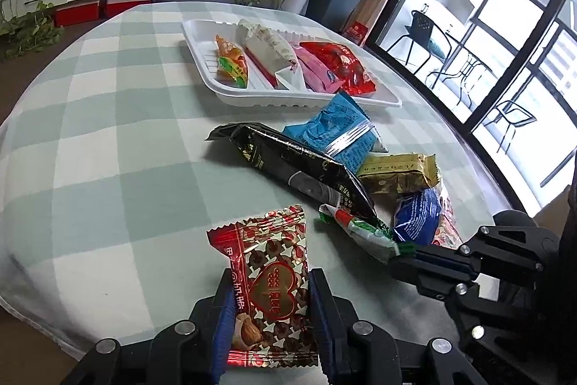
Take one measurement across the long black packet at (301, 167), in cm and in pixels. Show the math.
Actual size ~ 12.6 cm
Edges: (225, 125), (374, 207)
Apparent size = sqrt((374 - 225)**2 + (207 - 125)**2) = 170 px
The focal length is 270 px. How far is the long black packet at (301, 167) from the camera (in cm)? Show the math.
Distance = focal length * actual size / apparent size = 270 * 12.6 / 170 = 20.0 cm
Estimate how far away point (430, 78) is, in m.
2.328
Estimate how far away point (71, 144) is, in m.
0.164
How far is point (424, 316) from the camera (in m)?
0.176
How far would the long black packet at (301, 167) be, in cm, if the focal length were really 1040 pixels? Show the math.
Distance = focal length * actual size / apparent size = 1040 * 12.6 / 170 = 77.1 cm
